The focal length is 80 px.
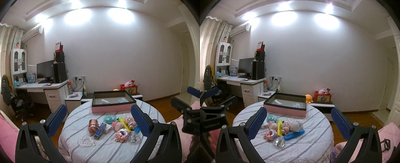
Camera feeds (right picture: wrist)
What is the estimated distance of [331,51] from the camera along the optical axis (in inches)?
56.51

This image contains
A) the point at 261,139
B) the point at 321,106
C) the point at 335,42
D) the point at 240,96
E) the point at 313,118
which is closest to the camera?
the point at 261,139

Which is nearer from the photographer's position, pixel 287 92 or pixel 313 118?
pixel 313 118

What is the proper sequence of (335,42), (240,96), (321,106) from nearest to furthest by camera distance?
(321,106), (335,42), (240,96)

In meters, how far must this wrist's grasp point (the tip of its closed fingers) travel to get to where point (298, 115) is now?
0.35

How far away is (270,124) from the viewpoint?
12.11 inches

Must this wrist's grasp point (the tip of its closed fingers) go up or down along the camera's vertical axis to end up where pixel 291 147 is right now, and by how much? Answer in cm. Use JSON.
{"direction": "down", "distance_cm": 19.7}

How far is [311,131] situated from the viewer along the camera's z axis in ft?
1.04

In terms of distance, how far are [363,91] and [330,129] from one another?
2009mm

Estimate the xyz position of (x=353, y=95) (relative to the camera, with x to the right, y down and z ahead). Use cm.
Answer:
(140.8, 25.0, 159.0)

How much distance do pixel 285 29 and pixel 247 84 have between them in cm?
141.2

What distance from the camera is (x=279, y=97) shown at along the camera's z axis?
0.67 meters

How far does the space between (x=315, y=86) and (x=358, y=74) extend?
1.20 metres

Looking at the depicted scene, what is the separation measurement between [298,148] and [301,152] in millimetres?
18

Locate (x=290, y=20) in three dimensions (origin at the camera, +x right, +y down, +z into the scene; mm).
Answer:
(-178, -1542, 1337)

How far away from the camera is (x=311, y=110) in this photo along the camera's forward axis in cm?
52.6

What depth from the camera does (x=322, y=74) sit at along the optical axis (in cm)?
154.8

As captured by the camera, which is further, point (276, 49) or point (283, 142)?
point (276, 49)

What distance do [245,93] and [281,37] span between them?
1.35 meters

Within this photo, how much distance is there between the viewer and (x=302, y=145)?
239mm

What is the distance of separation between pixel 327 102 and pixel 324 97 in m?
0.14

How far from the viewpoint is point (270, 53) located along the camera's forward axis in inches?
60.10

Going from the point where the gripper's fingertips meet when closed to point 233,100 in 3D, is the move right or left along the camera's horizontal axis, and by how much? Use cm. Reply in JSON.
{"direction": "left", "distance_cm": 12.9}

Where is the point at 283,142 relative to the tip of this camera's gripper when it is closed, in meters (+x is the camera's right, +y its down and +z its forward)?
(-0.061, 0.189, 0.112)

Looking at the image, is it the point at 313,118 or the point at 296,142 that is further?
the point at 313,118

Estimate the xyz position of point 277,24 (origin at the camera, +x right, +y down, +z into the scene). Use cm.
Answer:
(-50.8, -146.1, 137.4)

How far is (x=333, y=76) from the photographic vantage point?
1542mm
